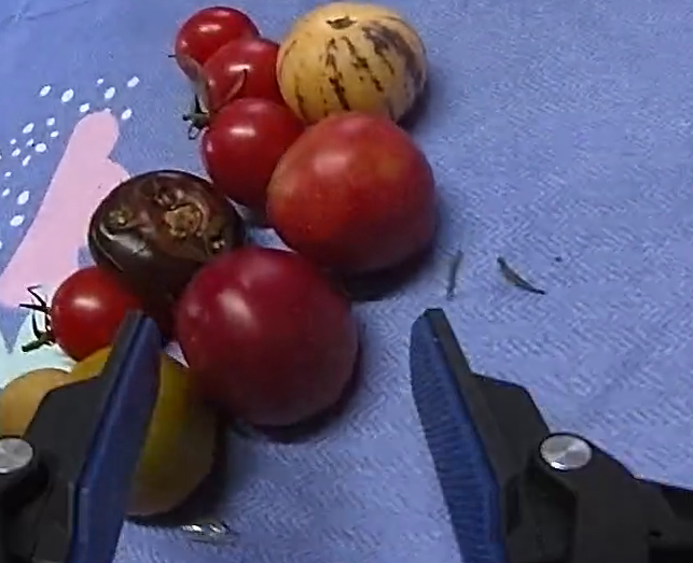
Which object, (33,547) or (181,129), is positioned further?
(181,129)

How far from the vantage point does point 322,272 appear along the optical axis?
149 millimetres

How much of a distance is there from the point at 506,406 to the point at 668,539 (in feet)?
0.108

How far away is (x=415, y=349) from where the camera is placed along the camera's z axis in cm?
12.2

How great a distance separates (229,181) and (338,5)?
0.061m

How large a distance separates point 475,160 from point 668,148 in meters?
0.053

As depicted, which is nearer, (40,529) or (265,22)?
(40,529)

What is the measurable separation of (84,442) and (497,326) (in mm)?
98

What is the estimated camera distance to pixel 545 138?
170 millimetres

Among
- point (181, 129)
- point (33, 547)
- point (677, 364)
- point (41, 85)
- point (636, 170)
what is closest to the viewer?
point (33, 547)

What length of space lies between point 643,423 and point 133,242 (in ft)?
0.411

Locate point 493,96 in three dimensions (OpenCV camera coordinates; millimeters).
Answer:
(43, -52, 184)

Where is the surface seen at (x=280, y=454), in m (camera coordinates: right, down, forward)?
(-0.015, 0.042, 0.153)

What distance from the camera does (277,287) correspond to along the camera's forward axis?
0.139 m

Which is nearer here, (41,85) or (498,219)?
(498,219)

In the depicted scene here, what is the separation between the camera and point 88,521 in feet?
0.246

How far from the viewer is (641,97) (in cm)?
16.4

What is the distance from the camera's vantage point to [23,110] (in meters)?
0.272

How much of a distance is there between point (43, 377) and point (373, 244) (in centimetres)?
9.2

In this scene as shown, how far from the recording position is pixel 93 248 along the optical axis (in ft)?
0.530

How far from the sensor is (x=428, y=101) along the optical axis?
191 millimetres

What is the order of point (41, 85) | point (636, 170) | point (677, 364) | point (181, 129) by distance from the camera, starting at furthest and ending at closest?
point (41, 85)
point (181, 129)
point (636, 170)
point (677, 364)

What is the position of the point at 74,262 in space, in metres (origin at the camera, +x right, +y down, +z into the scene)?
(-0.091, -0.004, 0.211)
